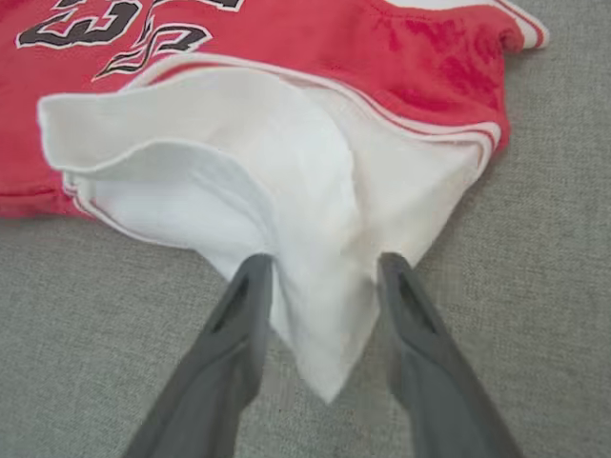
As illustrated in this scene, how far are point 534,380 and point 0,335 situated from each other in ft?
0.611

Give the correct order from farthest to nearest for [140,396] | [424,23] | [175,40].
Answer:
[175,40] > [424,23] > [140,396]

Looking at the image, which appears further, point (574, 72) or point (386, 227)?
point (574, 72)

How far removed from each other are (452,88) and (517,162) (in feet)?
0.110

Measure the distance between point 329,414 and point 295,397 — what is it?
0.011m

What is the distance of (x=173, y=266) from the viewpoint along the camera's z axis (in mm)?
167

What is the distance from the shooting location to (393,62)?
0.557 ft

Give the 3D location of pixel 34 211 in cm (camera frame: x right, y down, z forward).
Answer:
(-11.5, -0.7, 20.5)

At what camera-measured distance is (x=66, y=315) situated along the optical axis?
175 millimetres

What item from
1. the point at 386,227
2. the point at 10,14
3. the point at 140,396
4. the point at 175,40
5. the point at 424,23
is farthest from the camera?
the point at 10,14

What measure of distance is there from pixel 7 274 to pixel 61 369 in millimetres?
56

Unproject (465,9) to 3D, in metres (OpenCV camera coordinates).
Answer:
(0.059, -0.080, 0.165)

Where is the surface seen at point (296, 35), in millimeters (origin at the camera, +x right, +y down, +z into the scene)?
(-4, -80, 191)

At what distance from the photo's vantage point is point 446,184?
0.434 feet

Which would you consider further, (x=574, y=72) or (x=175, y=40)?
(x=175, y=40)

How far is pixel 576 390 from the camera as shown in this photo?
109 millimetres

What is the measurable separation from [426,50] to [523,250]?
83mm

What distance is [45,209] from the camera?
202 mm

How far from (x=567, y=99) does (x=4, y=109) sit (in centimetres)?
26.3

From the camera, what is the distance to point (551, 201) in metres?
0.135

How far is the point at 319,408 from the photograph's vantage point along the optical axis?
12.8 centimetres

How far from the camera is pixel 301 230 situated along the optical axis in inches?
4.43

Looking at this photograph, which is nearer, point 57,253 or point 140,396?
point 140,396
